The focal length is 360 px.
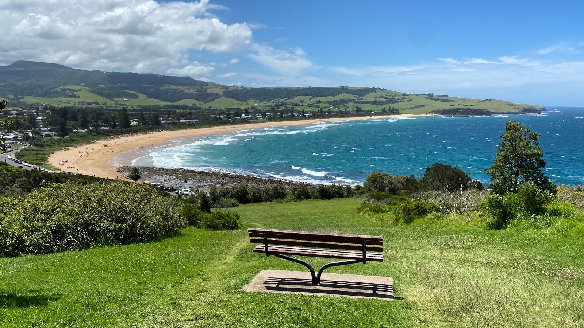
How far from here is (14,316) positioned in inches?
194

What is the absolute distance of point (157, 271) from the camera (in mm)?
8680

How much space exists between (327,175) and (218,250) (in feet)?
158

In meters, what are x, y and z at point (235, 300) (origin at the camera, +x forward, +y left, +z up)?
(6.24, 0.97, -2.37)

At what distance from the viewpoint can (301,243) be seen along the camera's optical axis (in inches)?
287

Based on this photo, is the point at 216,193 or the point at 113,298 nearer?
the point at 113,298

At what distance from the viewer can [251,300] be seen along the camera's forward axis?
6219mm

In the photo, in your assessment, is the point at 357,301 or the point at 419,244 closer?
the point at 357,301

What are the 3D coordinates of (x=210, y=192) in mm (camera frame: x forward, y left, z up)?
(46000, 10500, -3718)

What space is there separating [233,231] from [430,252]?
10.2 meters

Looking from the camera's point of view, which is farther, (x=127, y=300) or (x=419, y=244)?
(x=419, y=244)

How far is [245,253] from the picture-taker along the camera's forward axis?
1162cm

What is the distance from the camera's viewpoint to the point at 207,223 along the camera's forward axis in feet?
64.3

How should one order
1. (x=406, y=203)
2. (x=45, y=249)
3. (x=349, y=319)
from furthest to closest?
(x=406, y=203), (x=45, y=249), (x=349, y=319)

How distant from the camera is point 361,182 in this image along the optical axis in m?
53.8

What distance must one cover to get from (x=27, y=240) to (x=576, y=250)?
1555cm

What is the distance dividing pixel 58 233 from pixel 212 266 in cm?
654

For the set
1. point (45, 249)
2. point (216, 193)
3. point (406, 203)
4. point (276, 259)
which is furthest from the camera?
point (216, 193)

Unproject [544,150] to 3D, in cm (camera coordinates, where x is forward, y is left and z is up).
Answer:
(7900, -5546, 293)

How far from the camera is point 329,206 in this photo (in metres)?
34.4

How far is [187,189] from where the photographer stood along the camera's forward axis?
51000 millimetres

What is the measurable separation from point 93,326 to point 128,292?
5.75 ft

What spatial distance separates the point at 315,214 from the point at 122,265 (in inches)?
798
